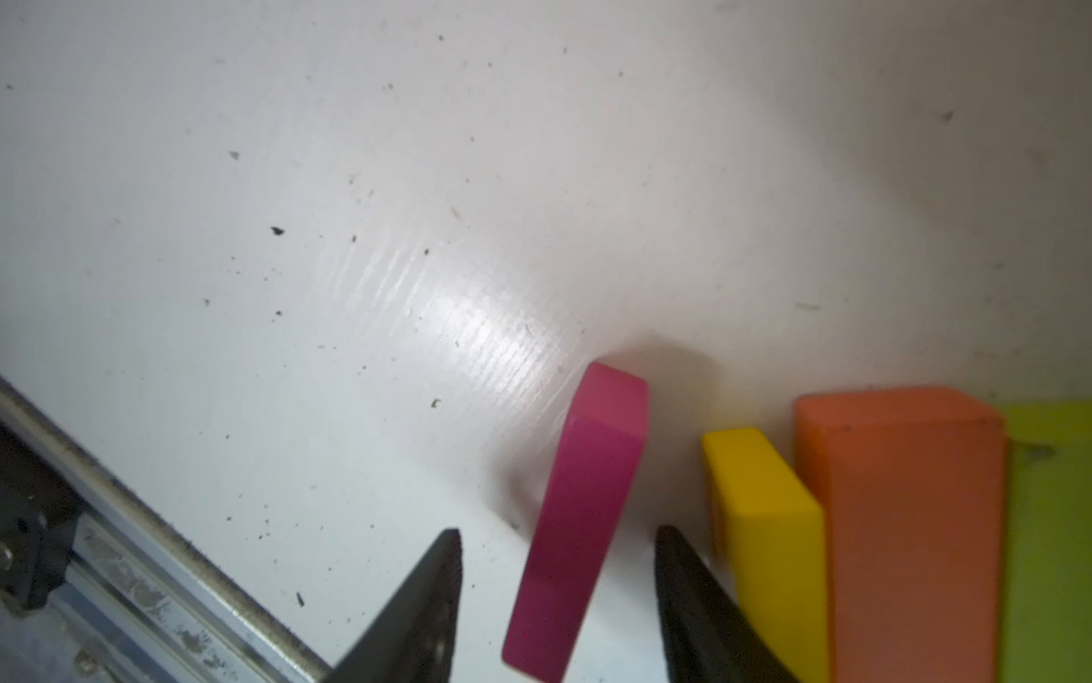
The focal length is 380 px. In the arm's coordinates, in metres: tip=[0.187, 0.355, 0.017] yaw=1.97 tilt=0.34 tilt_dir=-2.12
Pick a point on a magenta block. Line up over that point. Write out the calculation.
Magenta block: pixel (590, 502)
Where the gripper would land: (557, 553)
Offset right in the picture ≈ 0.010 m
Offset up in the picture ≈ 0.024 m
Picture right, in the arm's axes = (cos(yaw), sin(yaw)) = (cos(1.97), sin(1.97)) = (-0.389, 0.921)
Picture up, in the arm's axes = (-sin(yaw), cos(yaw)) = (-0.921, -0.389)
Move = offset right × picture right + offset up × picture up = 0.010 × (-0.389, 0.921) + 0.024 × (-0.921, -0.389) = (-0.026, 0.000) m
New position = tip + move = (0.187, 0.355) + (-0.026, 0.000) = (0.161, 0.355) m
Length of the move = √((-0.026)² + 0.000²) = 0.026 m
Lined up before moving (within 0.02 m)? 0.026 ≥ 0.02, so no
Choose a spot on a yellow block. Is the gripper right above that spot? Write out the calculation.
Yellow block: pixel (763, 533)
Where the gripper would land: (557, 553)
Offset right in the picture ≈ 0.041 m
Offset up in the picture ≈ 0.022 m
Picture right, in the arm's axes = (cos(yaw), sin(yaw)) = (cos(1.97), sin(1.97)) = (-0.389, 0.921)
Picture up, in the arm's axes = (-sin(yaw), cos(yaw)) = (-0.921, -0.389)
Move = offset right × picture right + offset up × picture up = 0.041 × (-0.389, 0.921) + 0.022 × (-0.921, -0.389) = (-0.036, 0.029) m
New position = tip + move = (0.187, 0.355) + (-0.036, 0.029) = (0.151, 0.384) m
Length of the move = √((-0.036)² + 0.029²) = 0.046 m
Lined up (within 0.02 m)? 0.046 ≥ 0.02, so no
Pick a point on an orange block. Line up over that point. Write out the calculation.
Orange block: pixel (905, 519)
Where the gripper would land: (557, 553)
Offset right in the picture ≈ 0.069 m
Offset up in the picture ≈ 0.021 m
Picture right, in the arm's axes = (cos(yaw), sin(yaw)) = (cos(1.97), sin(1.97)) = (-0.389, 0.921)
Picture up, in the arm's axes = (-sin(yaw), cos(yaw)) = (-0.921, -0.389)
Move = offset right × picture right + offset up × picture up = 0.069 × (-0.389, 0.921) + 0.021 × (-0.921, -0.389) = (-0.046, 0.055) m
New position = tip + move = (0.187, 0.355) + (-0.046, 0.055) = (0.141, 0.410) m
Length of the move = √((-0.046)² + 0.055²) = 0.072 m
Lined up before moving (within 0.02 m)? 0.072 ≥ 0.02, so no
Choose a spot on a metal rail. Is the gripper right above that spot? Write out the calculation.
Metal rail: pixel (118, 562)
Where the gripper would land: (557, 553)
Offset right in the picture ≈ -0.179 m
Offset up in the picture ≈ -0.043 m
Picture right, in the arm's axes = (cos(yaw), sin(yaw)) = (cos(1.97), sin(1.97)) = (-0.389, 0.921)
Picture up, in the arm's axes = (-sin(yaw), cos(yaw)) = (-0.921, -0.389)
Move = offset right × picture right + offset up × picture up = -0.179 × (-0.389, 0.921) + (-0.043) × (-0.921, -0.389) = (0.109, -0.148) m
New position = tip + move = (0.187, 0.355) + (0.109, -0.148) = (0.296, 0.207) m
Length of the move = √(0.109² + (-0.148)²) = 0.184 m
Lined up (within 0.02 m)? 0.184 ≥ 0.02, so no
